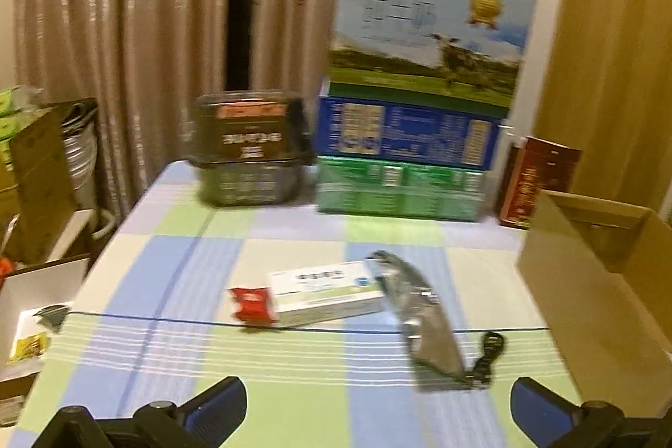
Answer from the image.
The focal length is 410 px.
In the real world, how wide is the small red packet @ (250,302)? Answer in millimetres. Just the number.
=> 42
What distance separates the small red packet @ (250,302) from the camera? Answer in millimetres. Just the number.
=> 425
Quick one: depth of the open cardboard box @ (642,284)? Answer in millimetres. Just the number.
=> 552
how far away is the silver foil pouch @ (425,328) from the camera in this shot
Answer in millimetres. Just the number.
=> 390
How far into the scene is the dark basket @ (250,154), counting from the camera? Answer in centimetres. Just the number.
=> 56.1
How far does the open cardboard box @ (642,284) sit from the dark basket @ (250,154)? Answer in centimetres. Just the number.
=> 64.3
